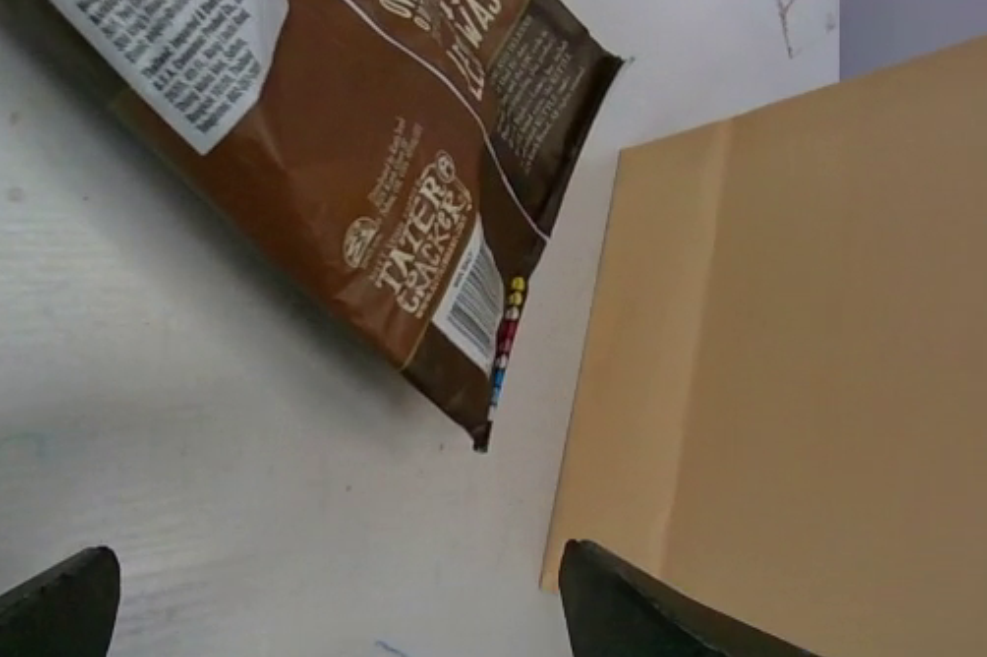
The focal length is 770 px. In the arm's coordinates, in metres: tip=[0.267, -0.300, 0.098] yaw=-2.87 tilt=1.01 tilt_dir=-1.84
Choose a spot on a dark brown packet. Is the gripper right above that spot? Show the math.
Dark brown packet: pixel (490, 105)
Going straight down, the gripper lands at: (149, 514)
Error right in the image: about 0.107 m
Error up in the image: about 0.132 m
Image right, in the arm's axes = (cos(yaw), sin(yaw)) = (cos(-2.87), sin(-2.87)) = (-0.963, -0.268)
Image up, in the arm's axes = (-sin(yaw), cos(yaw)) = (0.268, -0.963)
Move = error right * image right + error up * image up = 0.107 * (-0.963, -0.268) + 0.132 * (0.268, -0.963) = (-0.068, -0.156) m
Target = tip + move = (0.267, -0.300) + (-0.068, -0.156) = (0.199, -0.456) m
Length of the move = sqrt((-0.068)^2 + (-0.156)^2) = 0.170 m
Lined up (within 0.02 m)? 0.170 >= 0.02, so no
